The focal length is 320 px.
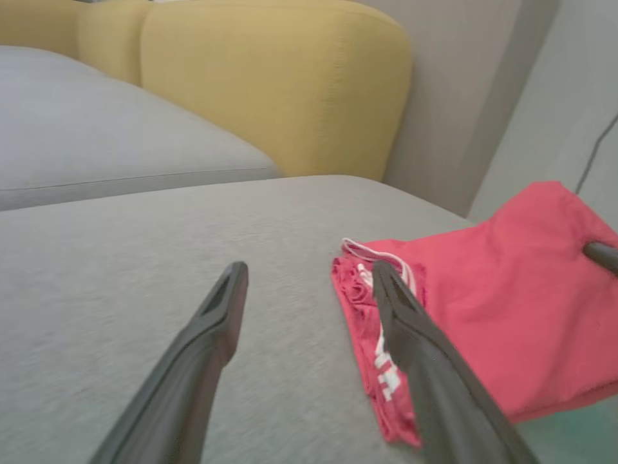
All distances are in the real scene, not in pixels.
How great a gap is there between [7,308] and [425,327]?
0.226 metres

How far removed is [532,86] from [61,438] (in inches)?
43.77

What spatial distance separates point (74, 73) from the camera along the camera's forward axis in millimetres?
1115

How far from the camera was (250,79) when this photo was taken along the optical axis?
81.9 centimetres

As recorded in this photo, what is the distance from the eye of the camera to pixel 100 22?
160.3 cm

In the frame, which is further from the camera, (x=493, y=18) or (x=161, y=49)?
(x=161, y=49)

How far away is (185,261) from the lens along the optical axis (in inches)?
9.58

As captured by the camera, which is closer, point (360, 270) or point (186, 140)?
point (360, 270)

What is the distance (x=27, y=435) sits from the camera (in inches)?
4.78

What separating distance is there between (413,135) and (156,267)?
0.813m

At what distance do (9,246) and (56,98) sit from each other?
0.701 m

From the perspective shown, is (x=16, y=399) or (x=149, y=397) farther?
(x=16, y=399)

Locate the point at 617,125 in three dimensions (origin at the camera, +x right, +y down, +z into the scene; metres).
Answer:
(0.741, -0.257, 0.735)

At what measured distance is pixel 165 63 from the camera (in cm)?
117.2

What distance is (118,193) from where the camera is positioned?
48.9 centimetres

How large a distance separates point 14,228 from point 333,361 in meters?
0.277

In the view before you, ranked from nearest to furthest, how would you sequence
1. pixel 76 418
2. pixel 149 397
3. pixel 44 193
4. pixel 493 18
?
pixel 149 397
pixel 76 418
pixel 44 193
pixel 493 18

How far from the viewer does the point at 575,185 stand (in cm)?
81.4

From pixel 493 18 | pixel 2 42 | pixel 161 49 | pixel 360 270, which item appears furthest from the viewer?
pixel 2 42

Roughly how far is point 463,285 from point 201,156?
0.528m

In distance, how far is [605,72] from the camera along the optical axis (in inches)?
28.79

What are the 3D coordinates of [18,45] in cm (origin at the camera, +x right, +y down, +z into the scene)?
(-183.8, -118.4, 192.4)

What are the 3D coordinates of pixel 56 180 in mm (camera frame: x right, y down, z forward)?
(-359, -73, 440)
